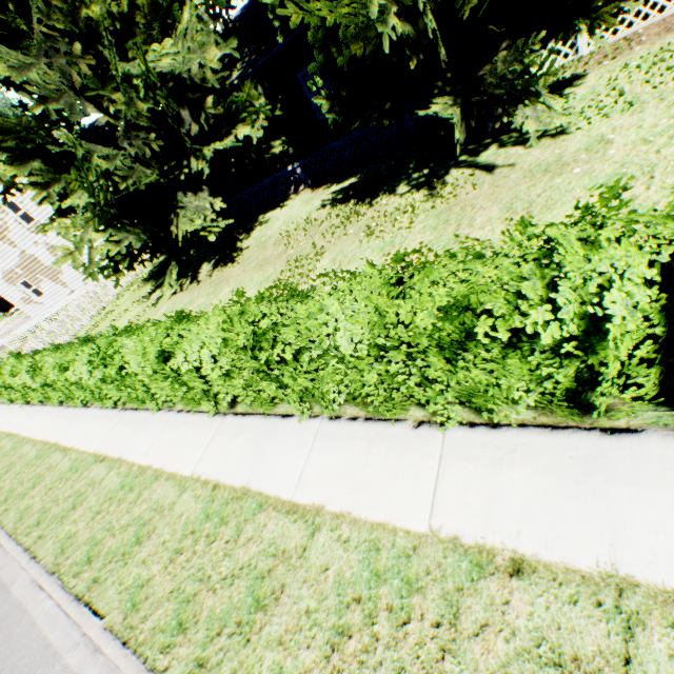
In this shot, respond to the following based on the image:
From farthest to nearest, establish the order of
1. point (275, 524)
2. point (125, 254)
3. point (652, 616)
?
point (125, 254)
point (275, 524)
point (652, 616)

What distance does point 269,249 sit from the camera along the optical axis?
38.7 feet

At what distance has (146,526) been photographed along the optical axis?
517 cm

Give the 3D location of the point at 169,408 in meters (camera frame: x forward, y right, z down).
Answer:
(7.38, -3.68, 1.56)

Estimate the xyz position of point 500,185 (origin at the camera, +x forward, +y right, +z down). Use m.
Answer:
(6.91, 3.36, -3.10)

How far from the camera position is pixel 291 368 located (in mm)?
4086

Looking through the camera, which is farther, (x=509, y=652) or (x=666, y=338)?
(x=666, y=338)

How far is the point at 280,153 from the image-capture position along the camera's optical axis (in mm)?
14344

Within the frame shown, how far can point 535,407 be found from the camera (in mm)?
3480

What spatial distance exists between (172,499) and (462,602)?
445 cm

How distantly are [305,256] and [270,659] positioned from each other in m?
8.39

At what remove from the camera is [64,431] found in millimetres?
9578

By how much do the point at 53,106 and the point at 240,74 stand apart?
18.7ft

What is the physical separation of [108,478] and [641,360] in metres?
8.52

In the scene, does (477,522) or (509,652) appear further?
(477,522)

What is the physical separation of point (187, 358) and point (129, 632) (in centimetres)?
335

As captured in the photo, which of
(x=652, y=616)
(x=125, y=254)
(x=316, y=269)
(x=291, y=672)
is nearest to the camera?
(x=652, y=616)

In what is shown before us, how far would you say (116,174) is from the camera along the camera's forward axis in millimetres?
10555

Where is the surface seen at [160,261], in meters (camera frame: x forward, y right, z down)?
(21.20, -11.10, -4.74)

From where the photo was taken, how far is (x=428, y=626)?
271 centimetres

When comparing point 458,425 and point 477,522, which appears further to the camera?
point 458,425

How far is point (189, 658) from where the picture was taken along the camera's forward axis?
3.49 meters

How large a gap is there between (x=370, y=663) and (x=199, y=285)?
1263 centimetres
